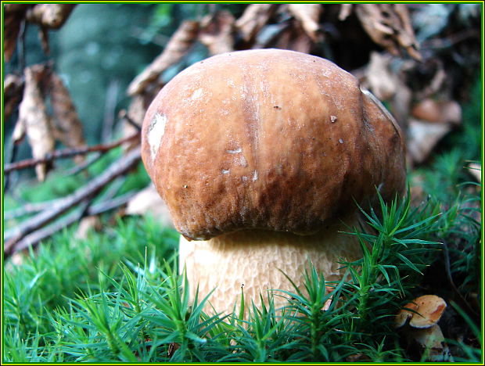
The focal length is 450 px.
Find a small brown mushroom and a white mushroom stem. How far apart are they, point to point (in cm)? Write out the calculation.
Small brown mushroom: at (425, 325), depth ≈ 12.6 cm
White mushroom stem: at (264, 262), depth ≈ 13.7 cm
Offset across the image ≈ 4.7 cm
Depth offset = 13.7 − 12.6 = 1.1 cm
Straight-line distance = √(offset across the image² + depth offset²) = √(4.7² + 1.1²) = 4.8 cm
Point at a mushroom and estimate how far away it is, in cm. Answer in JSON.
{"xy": [268, 169], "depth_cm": 12.2}
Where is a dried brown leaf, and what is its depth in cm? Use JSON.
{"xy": [36, 117], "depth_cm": 19.6}
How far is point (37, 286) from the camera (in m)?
0.167
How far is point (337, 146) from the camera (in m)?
0.124
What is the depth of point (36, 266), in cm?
17.9
